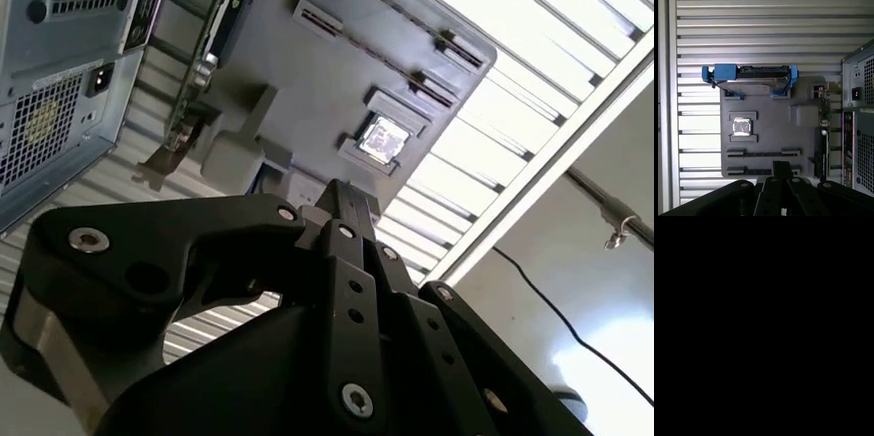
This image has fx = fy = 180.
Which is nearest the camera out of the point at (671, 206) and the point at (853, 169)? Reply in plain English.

The point at (853, 169) is closer.

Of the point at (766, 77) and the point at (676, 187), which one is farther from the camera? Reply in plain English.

Looks like the point at (676, 187).

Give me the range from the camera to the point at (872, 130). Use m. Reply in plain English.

I'd say 0.266 meters.

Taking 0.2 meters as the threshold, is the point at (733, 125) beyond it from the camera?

yep

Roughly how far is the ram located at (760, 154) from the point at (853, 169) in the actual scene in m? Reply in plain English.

Looks like 0.174 meters.

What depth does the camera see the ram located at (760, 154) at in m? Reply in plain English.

Estimated at 0.362 meters.

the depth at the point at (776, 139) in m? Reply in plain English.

Estimated at 0.370 meters.

